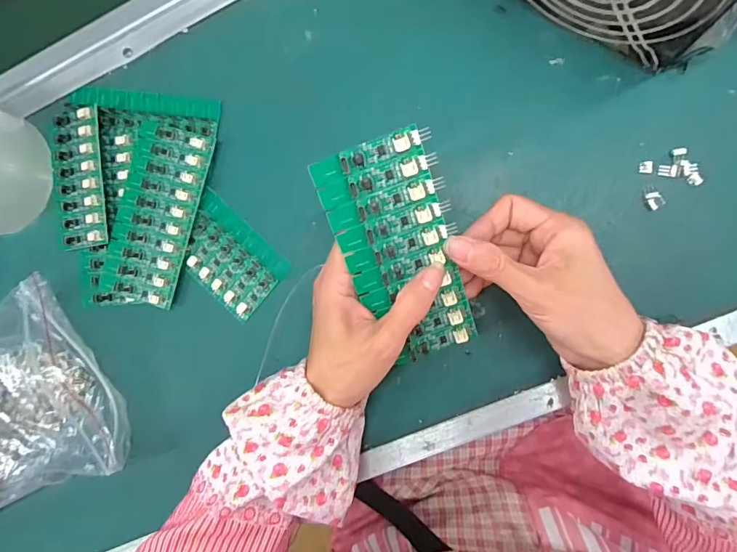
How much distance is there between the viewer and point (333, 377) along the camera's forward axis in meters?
0.28

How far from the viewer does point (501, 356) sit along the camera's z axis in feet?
1.07

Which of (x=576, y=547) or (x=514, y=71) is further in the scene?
(x=576, y=547)

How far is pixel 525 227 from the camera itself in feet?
0.90

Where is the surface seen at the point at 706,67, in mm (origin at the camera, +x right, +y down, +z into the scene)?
(228, -141, 306)

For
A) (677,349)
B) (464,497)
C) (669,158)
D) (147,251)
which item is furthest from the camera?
(464,497)

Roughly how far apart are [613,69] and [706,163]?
0.09 meters

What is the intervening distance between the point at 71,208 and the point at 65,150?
0.160 ft

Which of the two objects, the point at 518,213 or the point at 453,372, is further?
the point at 453,372

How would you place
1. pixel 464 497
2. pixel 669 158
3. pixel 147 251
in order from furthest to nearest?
pixel 464 497, pixel 147 251, pixel 669 158

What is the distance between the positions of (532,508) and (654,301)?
0.22 metres

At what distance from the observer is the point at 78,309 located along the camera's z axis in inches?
14.41

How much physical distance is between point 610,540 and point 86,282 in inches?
19.76

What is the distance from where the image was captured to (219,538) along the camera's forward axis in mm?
295

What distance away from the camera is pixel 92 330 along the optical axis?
14.16 inches

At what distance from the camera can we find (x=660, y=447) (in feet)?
0.89

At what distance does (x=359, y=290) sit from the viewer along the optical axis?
27.7 centimetres

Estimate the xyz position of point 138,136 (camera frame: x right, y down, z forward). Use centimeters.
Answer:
(-18.4, -11.1, 36.3)

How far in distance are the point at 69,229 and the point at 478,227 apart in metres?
0.33

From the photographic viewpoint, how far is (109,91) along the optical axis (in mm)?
382

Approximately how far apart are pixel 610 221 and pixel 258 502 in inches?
12.14

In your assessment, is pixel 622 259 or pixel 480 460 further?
pixel 480 460

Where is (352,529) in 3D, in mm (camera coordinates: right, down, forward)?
(-19, 288, 516)
